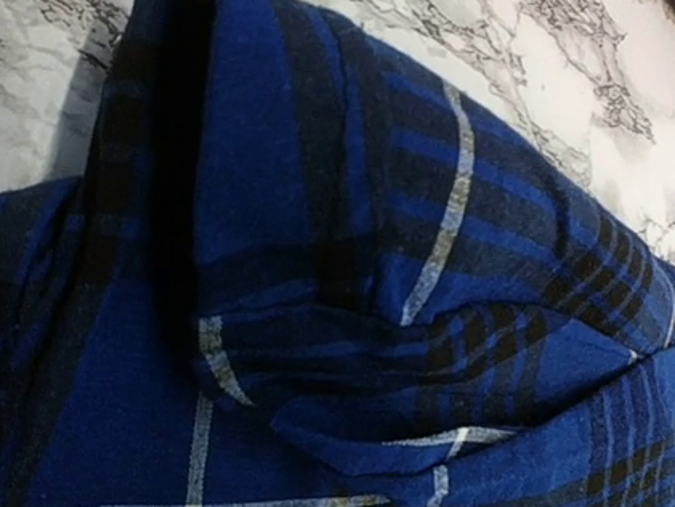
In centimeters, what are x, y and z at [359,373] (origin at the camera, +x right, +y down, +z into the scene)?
(0.4, 2.1, 9.4)

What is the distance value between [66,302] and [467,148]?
65mm

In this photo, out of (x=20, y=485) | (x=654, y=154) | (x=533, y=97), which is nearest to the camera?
(x=20, y=485)

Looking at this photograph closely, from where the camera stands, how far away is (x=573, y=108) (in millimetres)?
197

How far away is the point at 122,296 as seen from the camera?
0.084 m

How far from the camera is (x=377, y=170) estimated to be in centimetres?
7.7

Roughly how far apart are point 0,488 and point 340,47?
8.4 centimetres

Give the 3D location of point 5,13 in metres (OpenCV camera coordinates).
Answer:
(-0.065, -0.049, 0.086)

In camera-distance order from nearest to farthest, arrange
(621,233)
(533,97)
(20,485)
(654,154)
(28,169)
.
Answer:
(20,485) < (28,169) < (621,233) < (533,97) < (654,154)

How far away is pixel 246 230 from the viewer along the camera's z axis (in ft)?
0.253

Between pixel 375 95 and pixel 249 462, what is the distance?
0.077 meters

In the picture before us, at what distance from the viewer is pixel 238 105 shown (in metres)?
0.069

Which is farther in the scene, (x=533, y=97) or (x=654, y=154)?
(x=654, y=154)

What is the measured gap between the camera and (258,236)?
3.08 inches

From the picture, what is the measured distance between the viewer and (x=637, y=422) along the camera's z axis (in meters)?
0.130

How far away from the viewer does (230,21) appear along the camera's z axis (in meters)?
0.065

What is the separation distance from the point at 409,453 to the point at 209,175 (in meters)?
0.065

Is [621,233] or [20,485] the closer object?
[20,485]

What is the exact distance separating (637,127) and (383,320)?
0.216 m

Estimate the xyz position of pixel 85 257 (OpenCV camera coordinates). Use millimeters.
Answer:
(-36, 0, 71)

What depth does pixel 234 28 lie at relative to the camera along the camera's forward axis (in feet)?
0.216

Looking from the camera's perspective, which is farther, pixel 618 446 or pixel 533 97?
pixel 533 97

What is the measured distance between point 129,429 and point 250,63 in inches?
2.57
